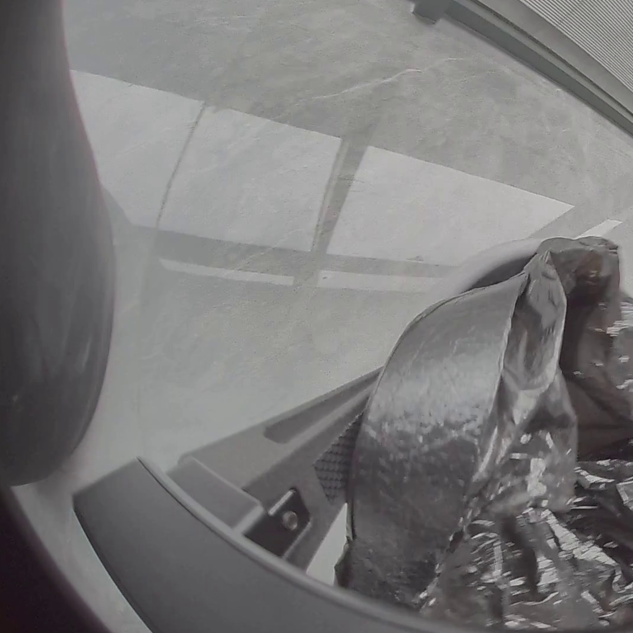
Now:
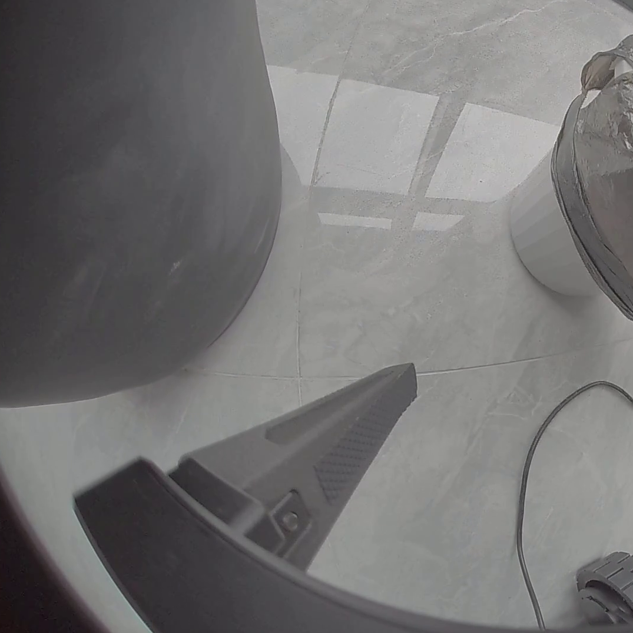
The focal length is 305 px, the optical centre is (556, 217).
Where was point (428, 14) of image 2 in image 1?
[294, 74]
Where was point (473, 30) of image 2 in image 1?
[342, 93]
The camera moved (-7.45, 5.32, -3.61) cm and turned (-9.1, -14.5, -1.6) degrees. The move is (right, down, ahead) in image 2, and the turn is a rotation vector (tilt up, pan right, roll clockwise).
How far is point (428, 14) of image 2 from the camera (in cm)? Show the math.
In image 1: (294, 74)
Lens distortion: too large to triangulate
Estimated depth: about 40.4 cm
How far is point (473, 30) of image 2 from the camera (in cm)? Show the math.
In image 1: (342, 93)
Lens distortion: too large to triangulate
Estimated depth: about 44.4 cm
